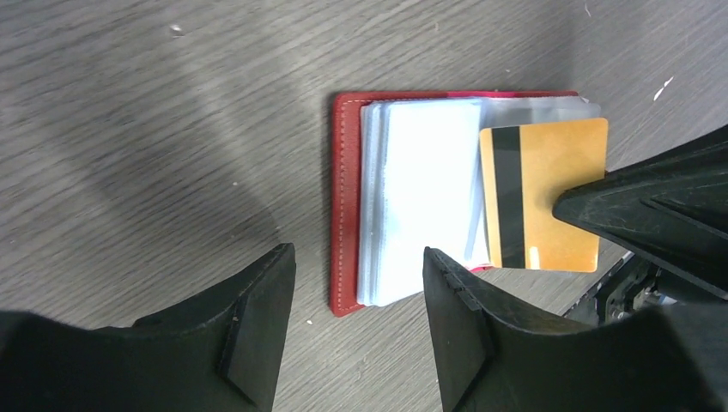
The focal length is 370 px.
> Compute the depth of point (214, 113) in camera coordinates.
approximately 125 millimeters
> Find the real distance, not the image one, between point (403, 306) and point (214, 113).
approximately 142 millimeters
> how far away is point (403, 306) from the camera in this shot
approximately 209 millimeters
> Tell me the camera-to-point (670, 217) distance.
approximately 160 millimeters
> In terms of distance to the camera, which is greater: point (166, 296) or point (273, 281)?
point (166, 296)
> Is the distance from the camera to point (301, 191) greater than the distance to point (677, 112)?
no
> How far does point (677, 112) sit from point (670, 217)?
approximately 216 millimeters
